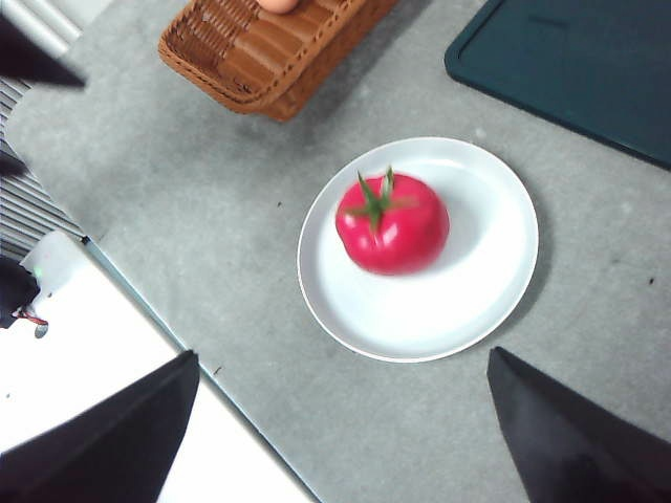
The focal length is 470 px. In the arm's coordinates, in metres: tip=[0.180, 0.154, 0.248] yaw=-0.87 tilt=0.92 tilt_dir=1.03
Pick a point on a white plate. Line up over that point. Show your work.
White plate: pixel (420, 316)
Where the gripper would land: (476, 445)
Gap right in the picture ≈ -0.028 m
Gap up in the picture ≈ 0.089 m
Picture right, in the arm's axes = (cos(yaw), sin(yaw)) = (cos(-0.87), sin(-0.87)) = (0.645, -0.764)
Picture up, in the arm's axes = (-sin(yaw), cos(yaw)) = (0.764, 0.645)
Move = gap right × picture right + gap up × picture up = -0.028 × (0.645, -0.764) + 0.089 × (0.764, 0.645) = (0.050, 0.079) m
Target = tip + move = (0.180, 0.154) + (0.050, 0.079) = (0.230, 0.233) m
Length of the move = √(0.050² + 0.079²) = 0.093 m
Lined up before moving (within 0.02 m)? 0.093 ≥ 0.02, so no
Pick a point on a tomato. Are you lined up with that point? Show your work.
Tomato: pixel (392, 220)
Where the gripper would land: (476, 445)
Gap right in the picture ≈ -0.030 m
Gap up in the picture ≈ 0.139 m
Picture right, in the arm's axes = (cos(yaw), sin(yaw)) = (cos(-0.87), sin(-0.87)) = (0.645, -0.764)
Picture up, in the arm's axes = (-sin(yaw), cos(yaw)) = (0.764, 0.645)
Move = gap right × picture right + gap up × picture up = -0.030 × (0.645, -0.764) + 0.139 × (0.764, 0.645) = (0.087, 0.113) m
Target = tip + move = (0.180, 0.154) + (0.087, 0.113) = (0.267, 0.267) m
Length of the move = √(0.087² + 0.113²) = 0.143 m
Lined up (within 0.02 m)? 0.143 ≥ 0.02, so no
